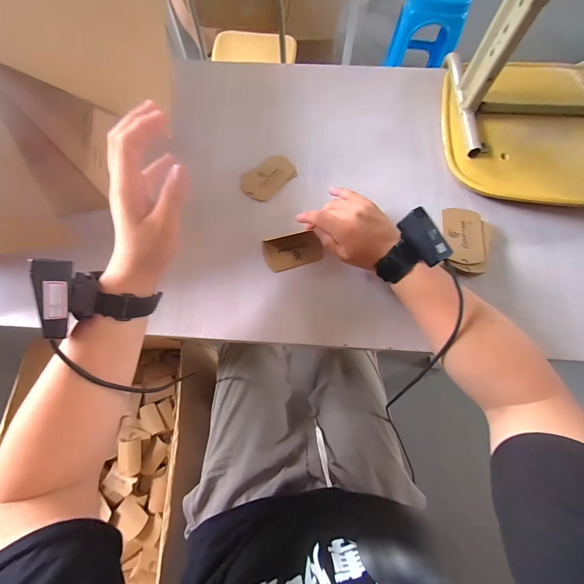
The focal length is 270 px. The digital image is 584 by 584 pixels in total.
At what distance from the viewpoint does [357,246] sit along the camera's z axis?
367mm

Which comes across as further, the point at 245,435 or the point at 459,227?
the point at 245,435

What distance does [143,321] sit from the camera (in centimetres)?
31.4

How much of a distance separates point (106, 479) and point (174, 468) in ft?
0.93

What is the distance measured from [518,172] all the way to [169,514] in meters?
1.04

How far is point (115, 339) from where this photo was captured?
281 millimetres

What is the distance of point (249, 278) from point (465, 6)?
163.6 centimetres

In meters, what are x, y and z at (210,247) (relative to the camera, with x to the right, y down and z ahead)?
(-0.136, -0.074, 0.455)

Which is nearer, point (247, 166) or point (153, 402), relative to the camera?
point (247, 166)

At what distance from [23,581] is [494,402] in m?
0.46

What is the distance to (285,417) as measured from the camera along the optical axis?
560 mm

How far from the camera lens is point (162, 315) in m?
0.40

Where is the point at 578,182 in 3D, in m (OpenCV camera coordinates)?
(0.540, -0.207, 0.516)

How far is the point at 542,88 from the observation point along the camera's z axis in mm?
597

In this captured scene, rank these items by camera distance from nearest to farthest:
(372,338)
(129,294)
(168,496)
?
(129,294) < (372,338) < (168,496)

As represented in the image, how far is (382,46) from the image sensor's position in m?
1.86

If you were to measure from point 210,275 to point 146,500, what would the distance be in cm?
66.4

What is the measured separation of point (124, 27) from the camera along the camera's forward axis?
1.272 ft

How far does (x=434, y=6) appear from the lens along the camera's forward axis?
1.23 meters

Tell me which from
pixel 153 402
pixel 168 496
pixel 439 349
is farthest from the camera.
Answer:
pixel 153 402

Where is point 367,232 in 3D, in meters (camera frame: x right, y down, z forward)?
(0.099, -0.078, 0.359)

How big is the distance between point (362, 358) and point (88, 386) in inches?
19.89
